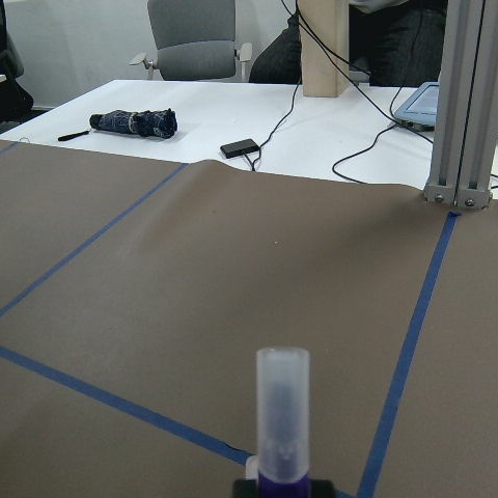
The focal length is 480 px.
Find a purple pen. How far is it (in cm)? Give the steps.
Location: (281, 365)
Opposite edges: (259, 423), (309, 422)
Size in the image = √((309 - 259)² + (423 - 422)²) = 50 px
Actual size ≈ 1.6 cm
Depth = focal length × actual size / size in the image = 480 × 1.6 / 50 = 15.4 cm
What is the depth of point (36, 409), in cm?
40.0
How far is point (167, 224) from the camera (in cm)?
61.4
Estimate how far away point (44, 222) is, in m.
0.661
